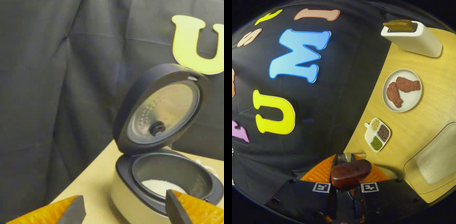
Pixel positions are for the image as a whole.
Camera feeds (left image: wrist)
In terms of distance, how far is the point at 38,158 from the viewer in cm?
83.2

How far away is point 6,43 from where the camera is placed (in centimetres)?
56.1

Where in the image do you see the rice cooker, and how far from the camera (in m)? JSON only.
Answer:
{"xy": [151, 201], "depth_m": 0.284}

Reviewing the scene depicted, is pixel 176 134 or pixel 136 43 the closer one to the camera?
pixel 176 134

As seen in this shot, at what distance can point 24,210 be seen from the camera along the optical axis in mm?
732

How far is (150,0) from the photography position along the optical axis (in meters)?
0.745

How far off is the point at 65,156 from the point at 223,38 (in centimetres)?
121.7

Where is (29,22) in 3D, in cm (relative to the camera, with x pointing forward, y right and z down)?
(61.8, -37.9, -45.7)

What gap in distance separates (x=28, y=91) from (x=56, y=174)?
644mm

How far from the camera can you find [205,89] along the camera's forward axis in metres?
0.379

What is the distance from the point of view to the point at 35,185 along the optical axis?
817mm

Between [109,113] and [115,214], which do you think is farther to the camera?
[109,113]

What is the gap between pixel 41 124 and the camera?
2.697 feet

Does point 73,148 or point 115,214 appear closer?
point 115,214

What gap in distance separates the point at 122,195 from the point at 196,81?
1.091ft

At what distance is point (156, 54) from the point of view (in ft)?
2.648

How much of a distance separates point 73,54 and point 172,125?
69.7 cm

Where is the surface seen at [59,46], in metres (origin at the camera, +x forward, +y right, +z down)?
(0.812, -0.280, -0.384)
